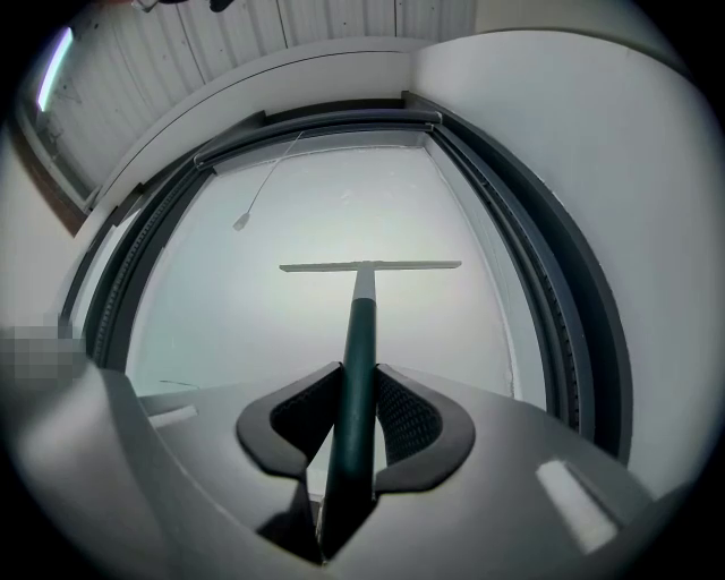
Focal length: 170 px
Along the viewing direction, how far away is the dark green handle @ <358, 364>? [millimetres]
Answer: Roughly 101 millimetres.
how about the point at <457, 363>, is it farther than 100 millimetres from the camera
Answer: Yep.
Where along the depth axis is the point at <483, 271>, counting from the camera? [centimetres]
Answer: Roughly 22.9 centimetres.
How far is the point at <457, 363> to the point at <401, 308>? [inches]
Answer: Roughly 3.7 inches.
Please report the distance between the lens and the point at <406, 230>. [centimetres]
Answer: Roughly 26.9 centimetres.
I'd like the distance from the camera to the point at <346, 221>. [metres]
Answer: Roughly 0.285 metres.
